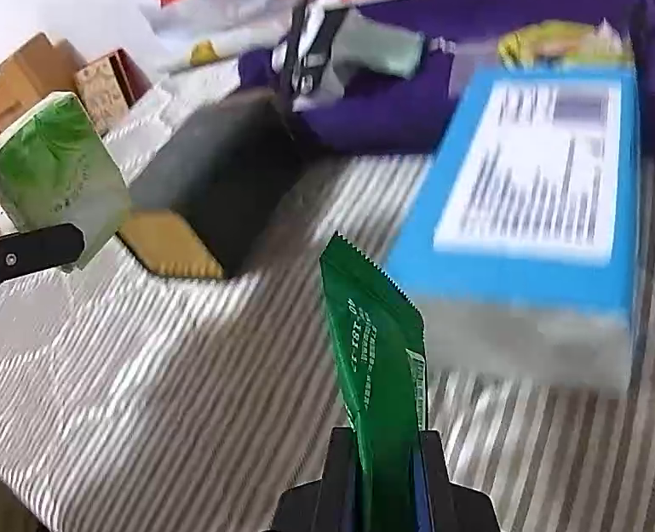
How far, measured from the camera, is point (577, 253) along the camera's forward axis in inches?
6.26

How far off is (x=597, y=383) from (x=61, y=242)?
23.8 cm

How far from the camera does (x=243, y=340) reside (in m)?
0.282

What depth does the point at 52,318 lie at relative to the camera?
0.389 meters

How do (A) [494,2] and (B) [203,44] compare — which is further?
(B) [203,44]

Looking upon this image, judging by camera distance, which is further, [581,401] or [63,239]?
[63,239]

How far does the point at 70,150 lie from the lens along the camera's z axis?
0.224 meters

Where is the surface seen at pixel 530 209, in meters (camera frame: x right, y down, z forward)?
(0.073, -0.021, 0.179)

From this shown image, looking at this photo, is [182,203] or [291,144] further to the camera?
[291,144]

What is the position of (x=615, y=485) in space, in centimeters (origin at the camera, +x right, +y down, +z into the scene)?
(10.3, 7.9, 15.7)

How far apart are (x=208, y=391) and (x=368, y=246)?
118mm

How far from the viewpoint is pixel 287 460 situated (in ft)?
0.725

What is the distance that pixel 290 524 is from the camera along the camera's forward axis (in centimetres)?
8.3

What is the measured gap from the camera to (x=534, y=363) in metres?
0.181

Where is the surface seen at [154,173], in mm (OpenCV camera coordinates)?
(-110, -60, 319)

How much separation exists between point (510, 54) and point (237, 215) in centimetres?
21.5

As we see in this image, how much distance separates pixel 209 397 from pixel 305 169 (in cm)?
17.8

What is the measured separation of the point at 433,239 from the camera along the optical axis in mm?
189

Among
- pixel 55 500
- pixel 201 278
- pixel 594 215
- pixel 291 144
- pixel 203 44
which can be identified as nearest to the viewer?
pixel 594 215

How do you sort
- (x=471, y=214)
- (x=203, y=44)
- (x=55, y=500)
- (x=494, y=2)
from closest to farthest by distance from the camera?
(x=471, y=214) < (x=55, y=500) < (x=494, y=2) < (x=203, y=44)

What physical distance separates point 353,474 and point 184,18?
650mm

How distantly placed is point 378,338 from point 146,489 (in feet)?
0.598

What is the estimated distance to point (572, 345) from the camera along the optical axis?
0.531ft
